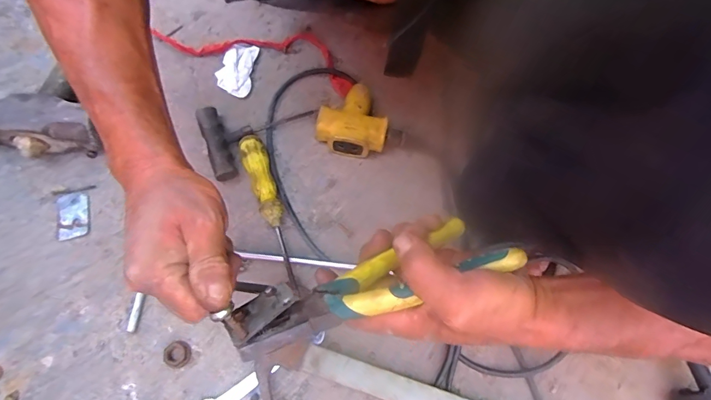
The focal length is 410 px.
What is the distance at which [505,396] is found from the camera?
0.427 meters

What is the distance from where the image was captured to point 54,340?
42.2 cm

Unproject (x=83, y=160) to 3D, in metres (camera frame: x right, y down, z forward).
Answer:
(-0.328, -0.047, 0.500)

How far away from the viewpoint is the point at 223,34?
1.908 feet

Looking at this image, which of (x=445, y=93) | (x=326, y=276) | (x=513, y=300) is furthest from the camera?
(x=445, y=93)

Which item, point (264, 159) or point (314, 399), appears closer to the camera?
point (314, 399)

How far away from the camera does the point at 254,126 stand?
512 mm

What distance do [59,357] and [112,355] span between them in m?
0.052

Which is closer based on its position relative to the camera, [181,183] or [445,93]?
[181,183]

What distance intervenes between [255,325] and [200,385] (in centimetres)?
19.5

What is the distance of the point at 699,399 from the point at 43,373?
63.8 centimetres

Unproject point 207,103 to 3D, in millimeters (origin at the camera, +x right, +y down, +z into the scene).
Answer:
(-192, -126, 537)

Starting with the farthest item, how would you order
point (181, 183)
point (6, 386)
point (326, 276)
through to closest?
1. point (6, 386)
2. point (326, 276)
3. point (181, 183)

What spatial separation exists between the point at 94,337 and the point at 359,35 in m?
0.486

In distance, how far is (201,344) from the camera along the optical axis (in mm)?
430

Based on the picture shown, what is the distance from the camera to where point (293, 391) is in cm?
41.9

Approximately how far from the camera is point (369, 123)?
48.9 cm

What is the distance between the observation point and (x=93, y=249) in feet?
1.501

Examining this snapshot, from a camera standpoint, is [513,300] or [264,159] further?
[264,159]

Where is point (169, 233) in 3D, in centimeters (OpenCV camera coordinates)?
(-11.8, 2.1, 26.4)

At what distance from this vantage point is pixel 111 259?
17.87 inches

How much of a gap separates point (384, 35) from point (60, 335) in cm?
52.3

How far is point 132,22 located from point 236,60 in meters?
0.264
